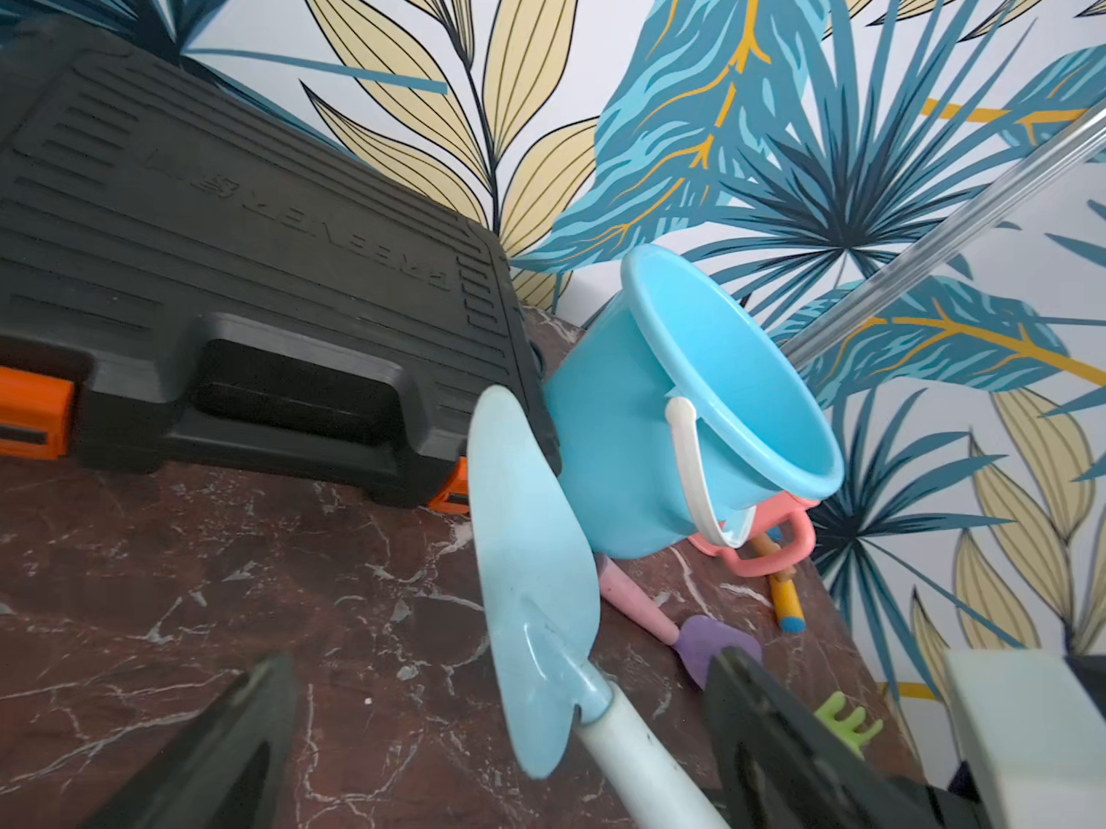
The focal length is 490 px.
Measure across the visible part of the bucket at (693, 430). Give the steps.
True size ≈ 19.6 cm
Edge pixels: (609, 305), (741, 542)
Size in pixels = sqrt((741 - 609)^2 + (542 - 305)^2) = 271 px
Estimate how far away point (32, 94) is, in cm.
26.1
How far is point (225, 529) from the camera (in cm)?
26.8
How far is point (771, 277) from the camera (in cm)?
71.4
